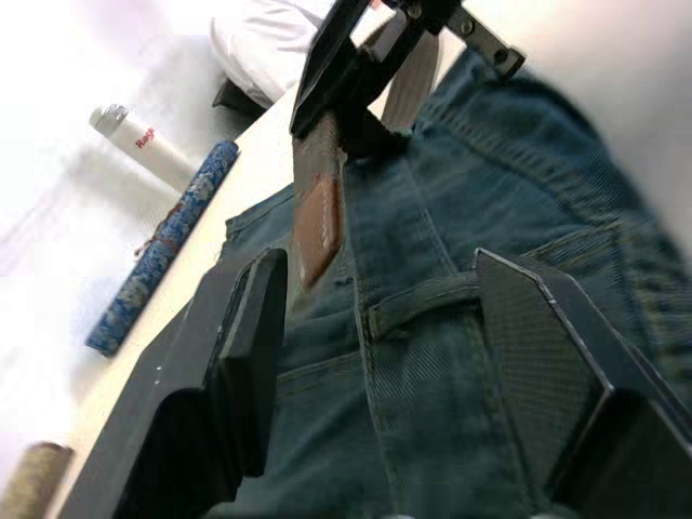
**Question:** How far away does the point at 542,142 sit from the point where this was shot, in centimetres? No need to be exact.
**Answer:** 20 centimetres

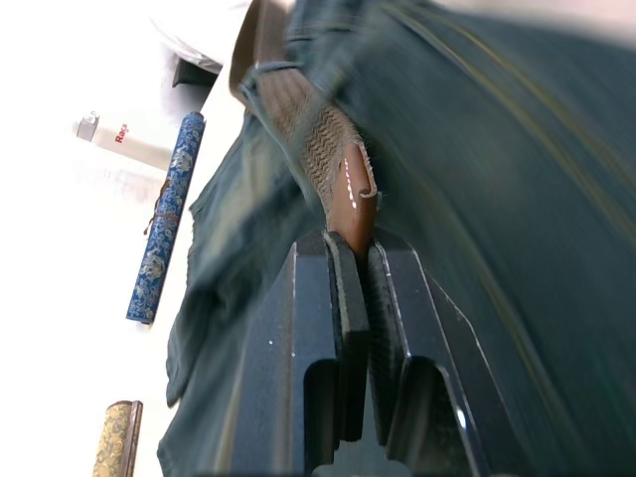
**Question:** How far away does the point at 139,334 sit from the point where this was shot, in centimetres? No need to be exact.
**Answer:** 64 centimetres

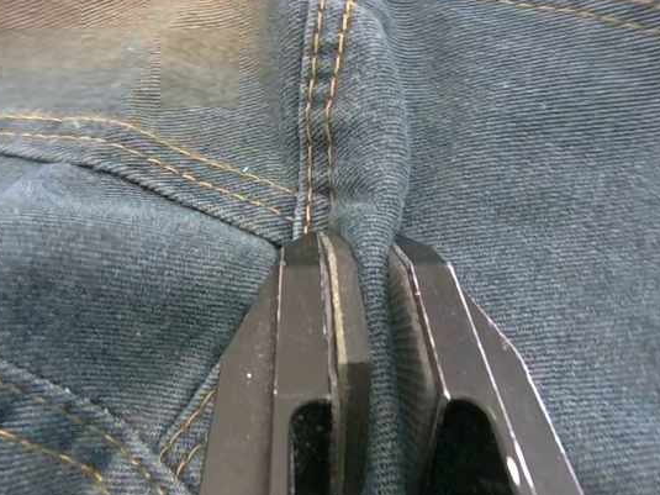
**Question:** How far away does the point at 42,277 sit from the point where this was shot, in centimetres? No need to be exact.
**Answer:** 8 centimetres

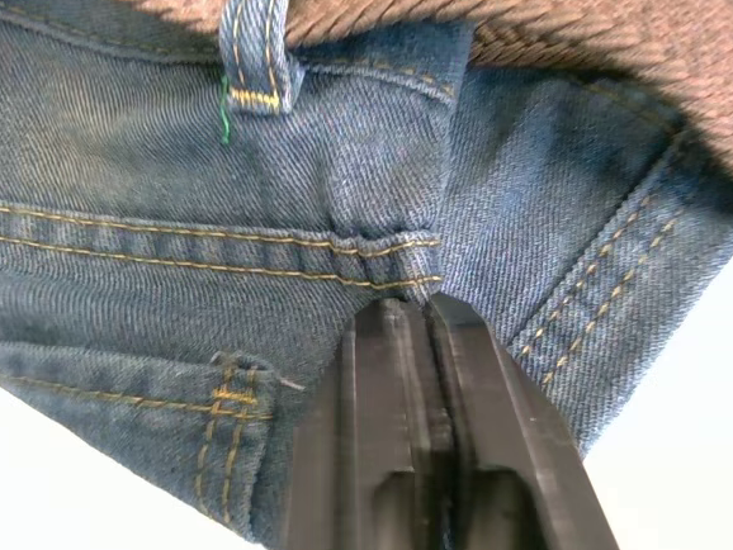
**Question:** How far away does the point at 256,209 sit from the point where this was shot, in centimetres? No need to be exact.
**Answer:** 10 centimetres

